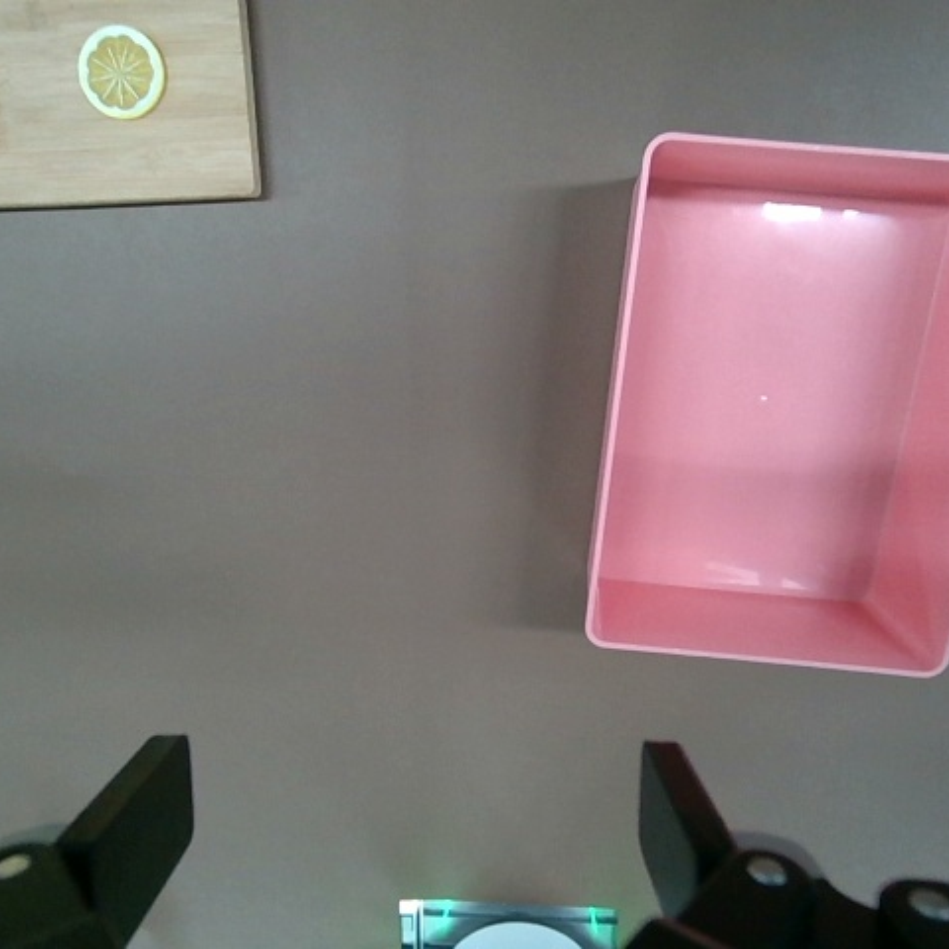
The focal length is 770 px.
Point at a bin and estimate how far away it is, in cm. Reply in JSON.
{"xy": [819, 408], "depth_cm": 56.5}
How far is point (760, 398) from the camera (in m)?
0.566
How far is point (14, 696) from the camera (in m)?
0.663
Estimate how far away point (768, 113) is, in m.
0.518
